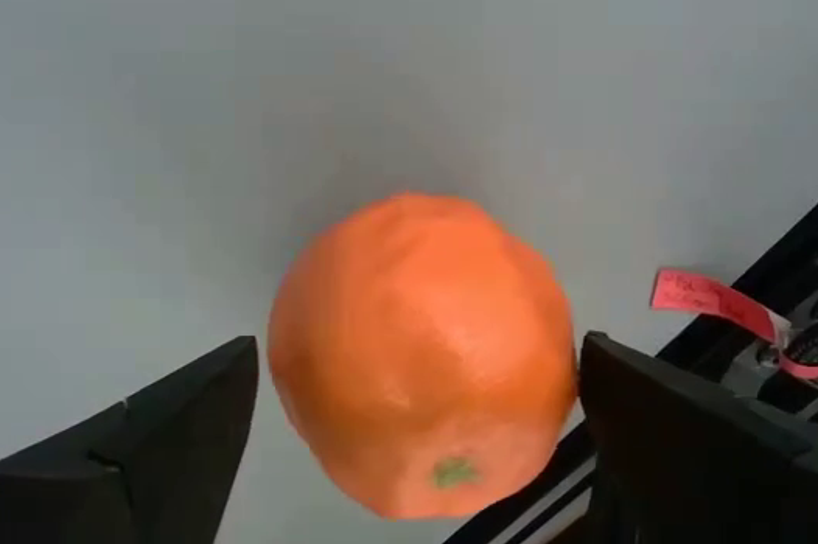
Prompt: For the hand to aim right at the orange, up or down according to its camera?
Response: up

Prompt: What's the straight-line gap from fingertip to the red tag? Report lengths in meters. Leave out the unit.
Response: 0.109

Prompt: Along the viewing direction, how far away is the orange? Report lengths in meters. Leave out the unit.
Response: 0.083

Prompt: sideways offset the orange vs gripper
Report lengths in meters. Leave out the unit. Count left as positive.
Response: 0.004

